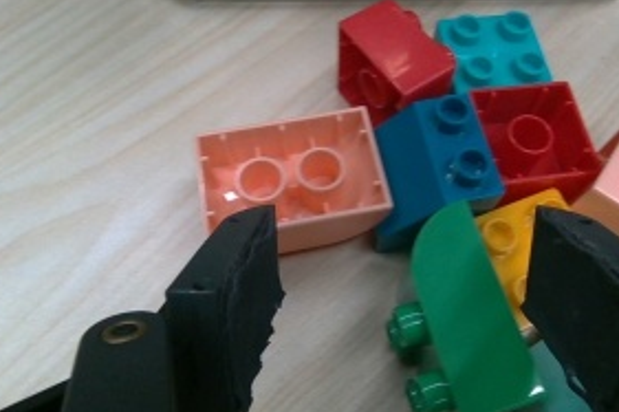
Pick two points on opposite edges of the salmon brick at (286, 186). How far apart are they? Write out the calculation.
Actual size ≈ 4.7 cm
Edge pixels: (203, 201), (381, 170)
Apparent size = √((381 − 203)² + (201 − 170)²) = 181 px
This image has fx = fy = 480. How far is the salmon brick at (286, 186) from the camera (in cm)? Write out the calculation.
Distance from the camera = focal length × actual size / apparent size = 480 × 4.7 / 181 = 12.5 cm
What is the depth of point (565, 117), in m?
0.14
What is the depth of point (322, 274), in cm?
14.1
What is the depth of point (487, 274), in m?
0.11
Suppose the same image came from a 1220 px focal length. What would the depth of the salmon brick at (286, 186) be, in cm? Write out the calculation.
Distance from the camera = focal length × actual size / apparent size = 1220 × 4.7 / 181 = 31.7 cm
